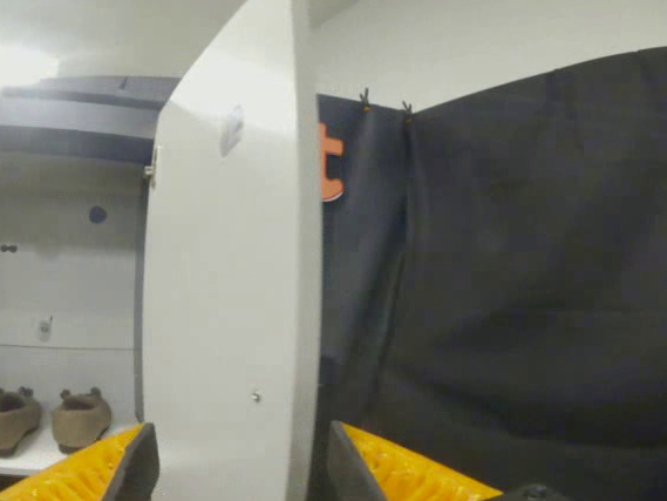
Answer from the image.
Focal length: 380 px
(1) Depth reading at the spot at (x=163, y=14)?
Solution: It's 164.6 centimeters away.
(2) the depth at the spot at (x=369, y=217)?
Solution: Close to 114.4 centimeters.
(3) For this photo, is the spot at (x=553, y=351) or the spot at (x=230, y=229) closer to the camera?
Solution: Going with the spot at (x=230, y=229).
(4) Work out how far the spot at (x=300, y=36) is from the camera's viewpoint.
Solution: 20.8 centimeters.
